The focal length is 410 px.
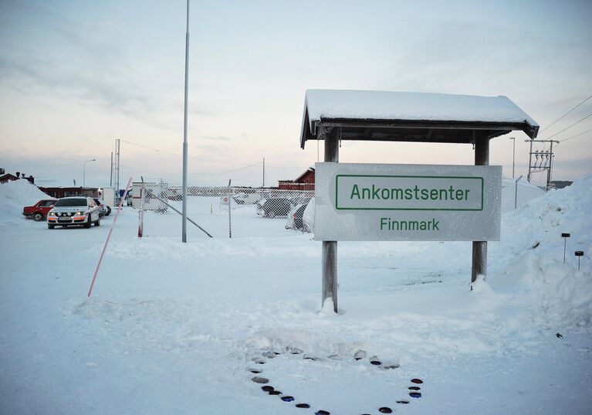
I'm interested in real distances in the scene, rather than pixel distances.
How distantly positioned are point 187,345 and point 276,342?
3.64 feet

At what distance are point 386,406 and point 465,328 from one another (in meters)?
2.42

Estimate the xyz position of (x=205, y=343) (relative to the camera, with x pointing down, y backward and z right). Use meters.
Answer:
(1.73, -5.16, -1.15)

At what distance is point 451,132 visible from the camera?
7.07 m

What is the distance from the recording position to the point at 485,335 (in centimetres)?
530

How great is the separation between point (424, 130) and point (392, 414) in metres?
4.97

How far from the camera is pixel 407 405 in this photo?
11.9 ft

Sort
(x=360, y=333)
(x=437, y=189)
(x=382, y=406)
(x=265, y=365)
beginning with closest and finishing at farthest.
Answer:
1. (x=382, y=406)
2. (x=265, y=365)
3. (x=360, y=333)
4. (x=437, y=189)

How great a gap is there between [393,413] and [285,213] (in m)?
29.4

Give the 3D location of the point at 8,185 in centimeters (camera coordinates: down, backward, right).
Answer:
(-205, -3719, -2627)

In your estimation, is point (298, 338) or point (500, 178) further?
point (500, 178)

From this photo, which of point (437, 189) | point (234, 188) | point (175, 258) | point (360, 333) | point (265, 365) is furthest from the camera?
point (234, 188)

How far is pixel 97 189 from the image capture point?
63.6 m

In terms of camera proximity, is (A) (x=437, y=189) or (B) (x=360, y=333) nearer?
(B) (x=360, y=333)

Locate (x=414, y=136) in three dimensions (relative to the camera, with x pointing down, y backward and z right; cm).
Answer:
(-126, -721, 211)

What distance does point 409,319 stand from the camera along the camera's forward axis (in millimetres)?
5844

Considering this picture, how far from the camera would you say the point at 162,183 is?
40.2m

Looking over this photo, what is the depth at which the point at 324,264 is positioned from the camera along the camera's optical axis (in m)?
6.28

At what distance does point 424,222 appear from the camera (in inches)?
249

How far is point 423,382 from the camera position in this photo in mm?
4094

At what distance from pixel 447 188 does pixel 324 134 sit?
2111 mm

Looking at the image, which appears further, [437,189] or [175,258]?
[175,258]

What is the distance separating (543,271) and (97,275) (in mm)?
9099
